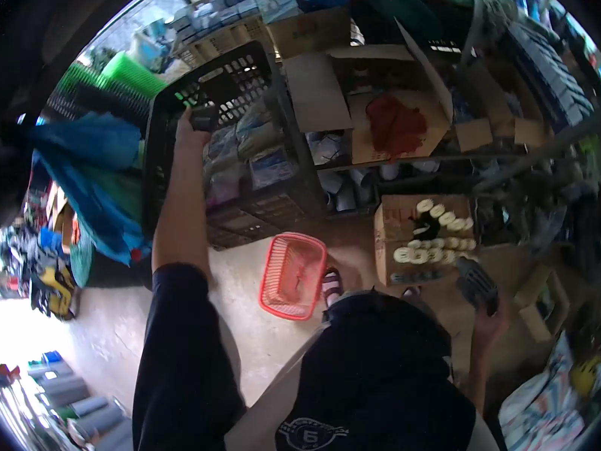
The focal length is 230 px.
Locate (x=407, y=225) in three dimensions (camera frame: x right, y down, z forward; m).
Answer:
(0.501, -0.001, 0.997)

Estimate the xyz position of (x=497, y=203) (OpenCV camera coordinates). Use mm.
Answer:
(1110, -133, 944)

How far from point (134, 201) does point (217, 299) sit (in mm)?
1233

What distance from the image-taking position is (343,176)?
99.7 cm

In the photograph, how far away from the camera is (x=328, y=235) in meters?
1.462

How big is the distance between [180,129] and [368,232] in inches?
51.14

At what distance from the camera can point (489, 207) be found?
0.981 metres

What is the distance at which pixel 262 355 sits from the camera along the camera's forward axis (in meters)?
1.306

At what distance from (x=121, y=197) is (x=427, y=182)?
3.958ft

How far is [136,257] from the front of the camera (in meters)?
0.358

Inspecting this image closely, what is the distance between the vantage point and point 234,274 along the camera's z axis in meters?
1.486

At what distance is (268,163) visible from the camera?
0.573m

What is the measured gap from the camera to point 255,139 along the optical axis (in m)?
0.595

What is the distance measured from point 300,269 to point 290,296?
181 mm

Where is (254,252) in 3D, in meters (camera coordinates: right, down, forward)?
(-0.306, 0.179, 1.506)

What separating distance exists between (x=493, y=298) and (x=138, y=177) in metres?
0.779

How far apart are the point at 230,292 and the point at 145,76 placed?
1.549 meters

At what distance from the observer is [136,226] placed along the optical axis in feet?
1.240
